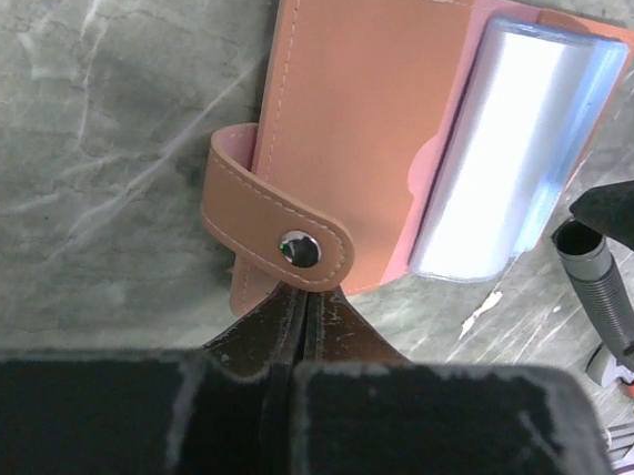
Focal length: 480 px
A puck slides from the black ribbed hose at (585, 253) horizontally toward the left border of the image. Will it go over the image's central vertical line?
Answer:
Yes
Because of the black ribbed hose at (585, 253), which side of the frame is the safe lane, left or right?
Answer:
Left
